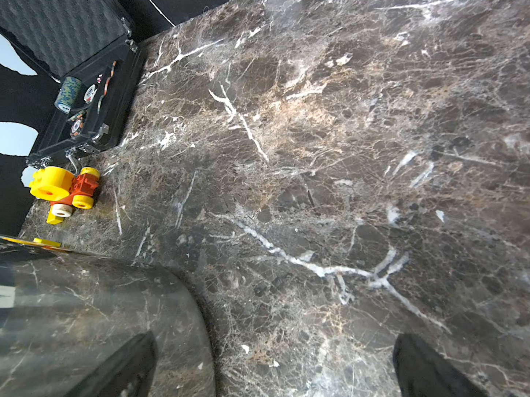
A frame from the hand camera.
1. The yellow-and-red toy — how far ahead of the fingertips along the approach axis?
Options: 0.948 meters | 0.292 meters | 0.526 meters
0.292 meters
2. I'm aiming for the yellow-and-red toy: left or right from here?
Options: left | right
left
